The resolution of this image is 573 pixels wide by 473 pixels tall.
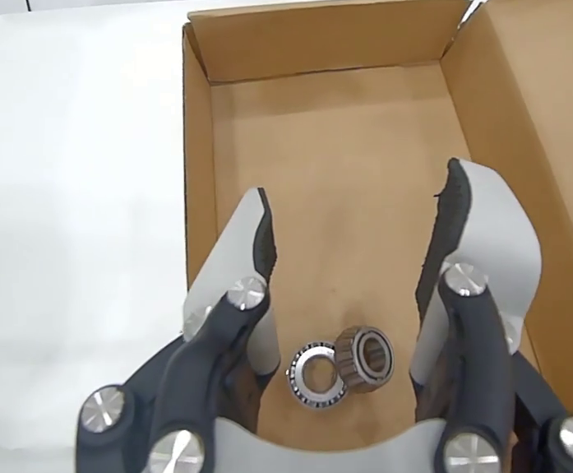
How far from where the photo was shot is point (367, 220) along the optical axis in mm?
277

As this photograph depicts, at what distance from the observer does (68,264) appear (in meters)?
0.292

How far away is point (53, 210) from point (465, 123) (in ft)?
1.033

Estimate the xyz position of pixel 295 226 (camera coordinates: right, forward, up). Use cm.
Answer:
(0.5, 28.0, 0.7)

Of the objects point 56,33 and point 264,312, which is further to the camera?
point 56,33

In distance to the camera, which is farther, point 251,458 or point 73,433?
point 73,433

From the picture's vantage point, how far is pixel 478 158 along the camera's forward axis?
273 mm

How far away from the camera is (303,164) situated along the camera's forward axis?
0.293 metres

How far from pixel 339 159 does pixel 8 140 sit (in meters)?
0.259

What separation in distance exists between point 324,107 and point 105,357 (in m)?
0.230

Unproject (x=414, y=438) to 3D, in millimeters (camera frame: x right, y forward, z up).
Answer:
(20, 62, -32)

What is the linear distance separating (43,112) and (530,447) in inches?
15.03

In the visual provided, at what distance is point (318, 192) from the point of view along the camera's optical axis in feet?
0.938

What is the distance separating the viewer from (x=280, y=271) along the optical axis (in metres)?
0.272

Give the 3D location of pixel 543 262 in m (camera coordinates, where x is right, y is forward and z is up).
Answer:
(0.154, 0.220, -0.017)

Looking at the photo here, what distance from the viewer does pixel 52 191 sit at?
0.310 m

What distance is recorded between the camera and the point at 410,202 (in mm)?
277

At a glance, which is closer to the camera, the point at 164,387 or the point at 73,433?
the point at 164,387

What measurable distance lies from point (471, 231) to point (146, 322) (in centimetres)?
23.6

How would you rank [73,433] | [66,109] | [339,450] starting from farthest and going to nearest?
1. [66,109]
2. [73,433]
3. [339,450]

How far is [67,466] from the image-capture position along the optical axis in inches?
10.03

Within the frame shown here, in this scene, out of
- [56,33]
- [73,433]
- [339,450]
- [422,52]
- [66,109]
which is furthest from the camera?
[56,33]

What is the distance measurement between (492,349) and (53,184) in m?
0.326
